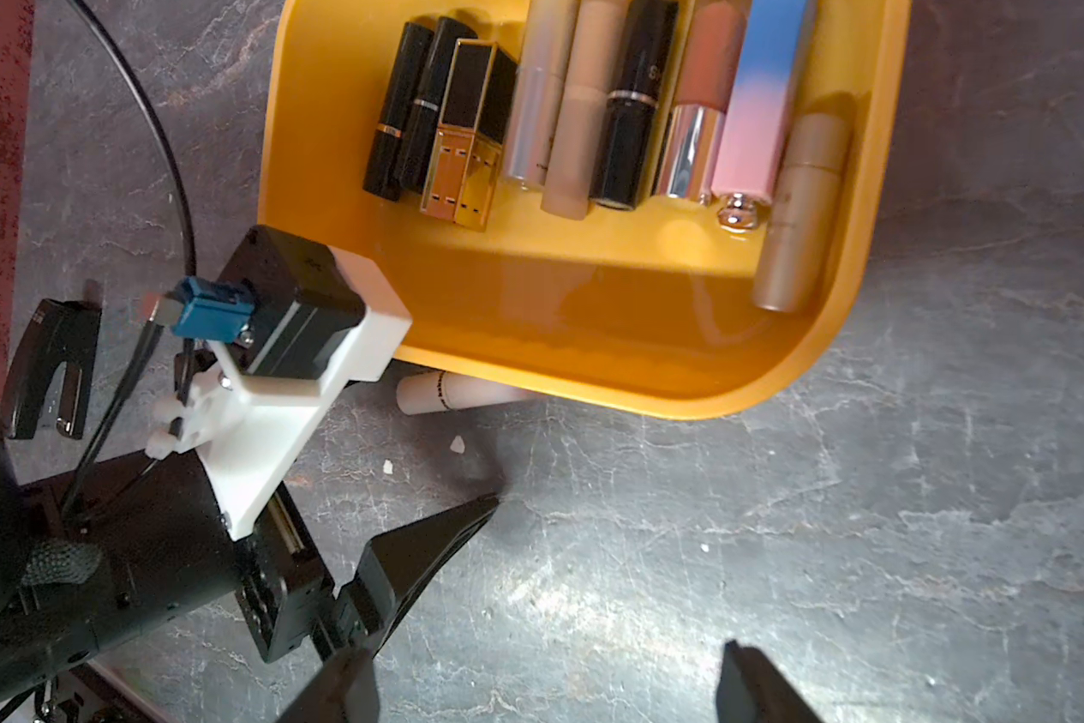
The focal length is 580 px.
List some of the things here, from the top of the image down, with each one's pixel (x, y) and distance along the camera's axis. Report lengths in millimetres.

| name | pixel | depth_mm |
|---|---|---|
| black and gold lipstick | [416, 39] | 280 |
| black and gold lipstick | [475, 114] | 257 |
| black and gold lipstick | [414, 158] | 278 |
| brown lip gloss tube | [793, 256] | 202 |
| pale pink tube | [433, 391] | 277 |

